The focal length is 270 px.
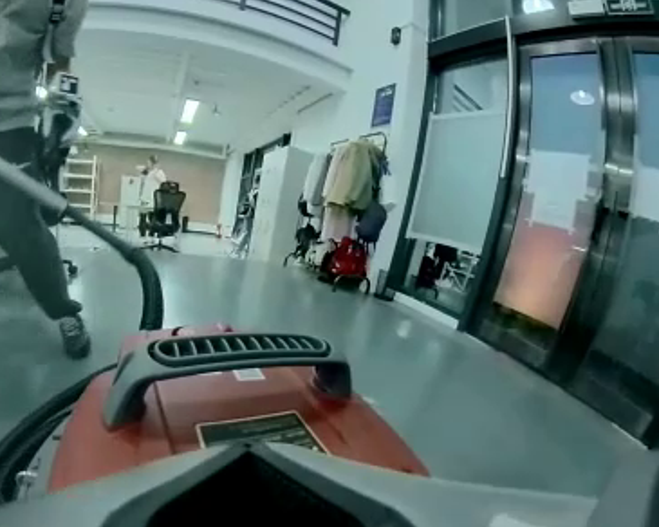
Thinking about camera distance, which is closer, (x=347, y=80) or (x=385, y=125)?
(x=385, y=125)

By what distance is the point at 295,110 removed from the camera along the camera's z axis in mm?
4467

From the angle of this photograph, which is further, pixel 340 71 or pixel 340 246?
pixel 340 71

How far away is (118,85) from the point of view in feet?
9.997

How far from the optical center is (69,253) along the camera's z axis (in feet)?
5.794

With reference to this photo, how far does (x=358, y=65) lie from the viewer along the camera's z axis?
3.147 metres

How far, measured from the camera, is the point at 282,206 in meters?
3.808

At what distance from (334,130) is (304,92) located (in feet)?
3.197

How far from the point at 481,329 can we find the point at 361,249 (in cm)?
126.0

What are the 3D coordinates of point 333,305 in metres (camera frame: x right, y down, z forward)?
(0.032, 0.310, 2.024)

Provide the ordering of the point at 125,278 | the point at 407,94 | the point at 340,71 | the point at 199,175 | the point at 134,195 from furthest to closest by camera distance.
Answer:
the point at 199,175, the point at 134,195, the point at 340,71, the point at 407,94, the point at 125,278

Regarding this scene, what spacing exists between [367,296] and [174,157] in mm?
6392

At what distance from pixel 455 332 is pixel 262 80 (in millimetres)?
3850

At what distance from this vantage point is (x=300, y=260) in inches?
139.73

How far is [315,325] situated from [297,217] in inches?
105.33

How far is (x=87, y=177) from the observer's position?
5097 mm

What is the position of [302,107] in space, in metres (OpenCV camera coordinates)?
(-0.320, -2.536, 4.255)

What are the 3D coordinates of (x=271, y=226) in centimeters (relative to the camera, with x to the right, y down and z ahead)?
(-80.3, -54.3, 386.4)

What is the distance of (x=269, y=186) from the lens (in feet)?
13.241

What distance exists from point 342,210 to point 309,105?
7.932 ft

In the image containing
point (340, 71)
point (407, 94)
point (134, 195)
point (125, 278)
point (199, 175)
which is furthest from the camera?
point (199, 175)

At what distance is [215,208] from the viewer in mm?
7050

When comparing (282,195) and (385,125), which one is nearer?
(385,125)
